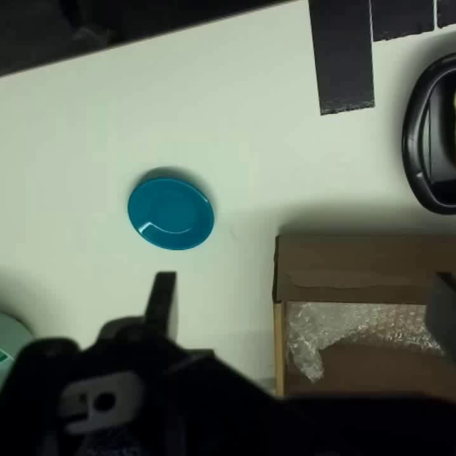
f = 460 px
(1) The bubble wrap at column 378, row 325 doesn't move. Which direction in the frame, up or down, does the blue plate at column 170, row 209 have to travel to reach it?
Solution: Down.
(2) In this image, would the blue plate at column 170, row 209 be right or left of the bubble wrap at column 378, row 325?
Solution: Left.
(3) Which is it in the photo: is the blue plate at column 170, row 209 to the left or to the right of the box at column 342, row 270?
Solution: Left.
